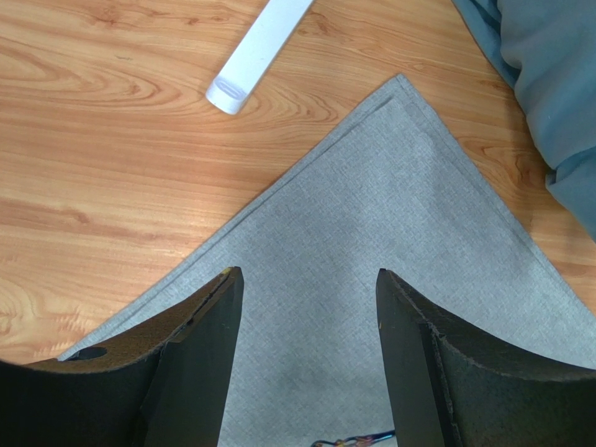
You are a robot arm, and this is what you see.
(1) How far away from the viewer does the spot at pixel (205,329) sit?
Options: 20.5 cm | 9.6 cm
Solution: 9.6 cm
(2) Which is the more distant of the spot at pixel (220,136) and the spot at pixel (579,22)?
Options: the spot at pixel (579,22) | the spot at pixel (220,136)
Solution: the spot at pixel (220,136)
(3) Camera distance of the spot at pixel (89,334)?
Options: 17.5 cm | 32.8 cm
Solution: 32.8 cm
(4) how far away is the spot at pixel (232,153) from the camera in this shot
Options: 103.7 cm | 35.3 cm | 60.6 cm | 177.7 cm
Solution: 35.3 cm
(5) what depth is the spot at pixel (532,64) at
Options: 4.0 cm | 33.3 cm | 16.4 cm | 8.1 cm
Solution: 33.3 cm
